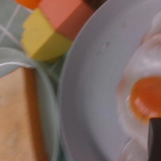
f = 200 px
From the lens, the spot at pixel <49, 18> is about 20.2cm away.
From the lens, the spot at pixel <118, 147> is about 18.1cm away.
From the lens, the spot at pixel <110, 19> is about 19.9cm away.
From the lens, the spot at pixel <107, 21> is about 19.9cm away.
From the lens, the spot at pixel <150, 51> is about 15.9cm away.
